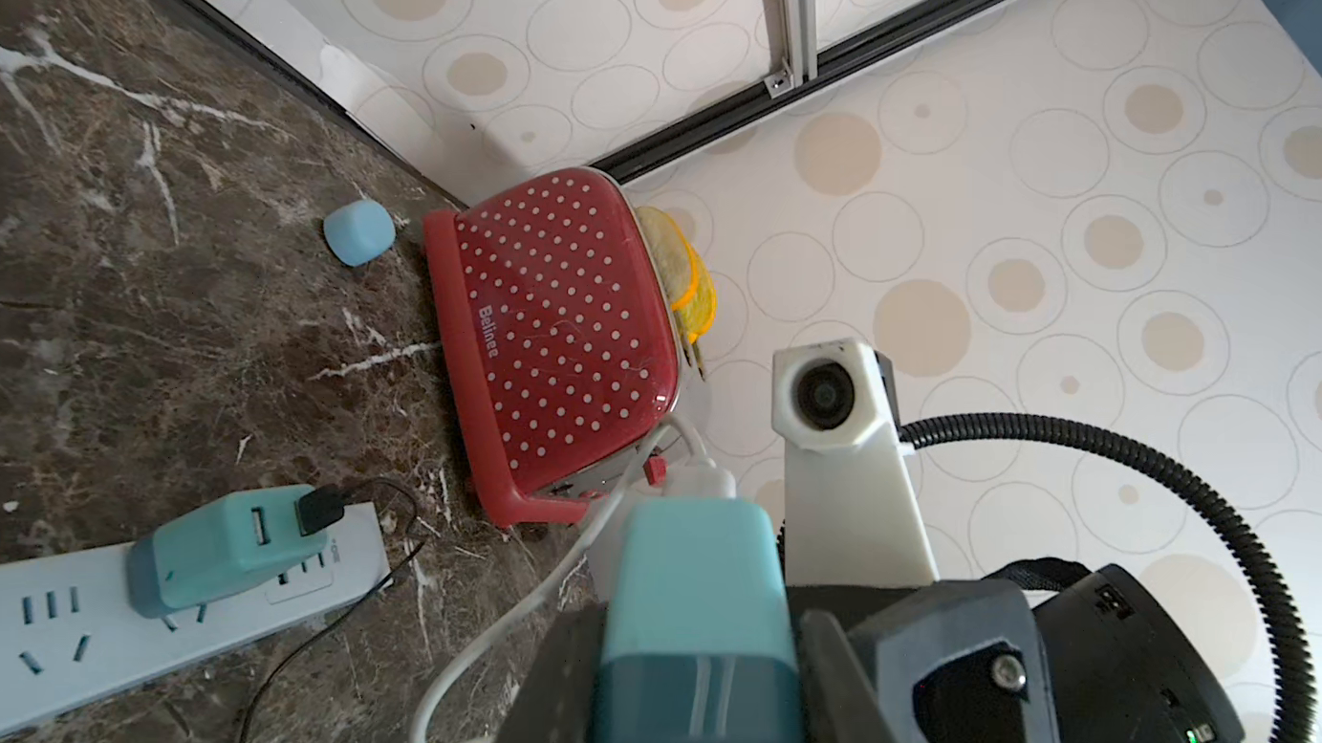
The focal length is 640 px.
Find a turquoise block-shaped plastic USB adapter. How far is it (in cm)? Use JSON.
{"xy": [234, 542], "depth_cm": 21.5}
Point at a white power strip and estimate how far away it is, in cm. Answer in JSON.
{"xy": [18, 650], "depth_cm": 18.7}
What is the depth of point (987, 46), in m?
0.796
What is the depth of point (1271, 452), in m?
0.640
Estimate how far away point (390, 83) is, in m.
0.620
